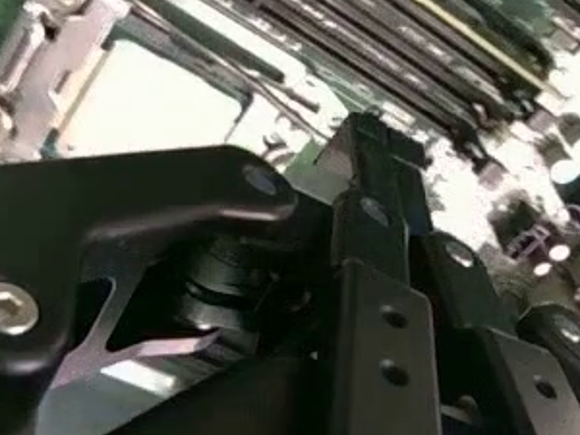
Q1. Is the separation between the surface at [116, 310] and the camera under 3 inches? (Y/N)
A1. N

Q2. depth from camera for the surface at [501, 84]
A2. 8.4 inches

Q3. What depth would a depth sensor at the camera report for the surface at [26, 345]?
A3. 2.8 inches

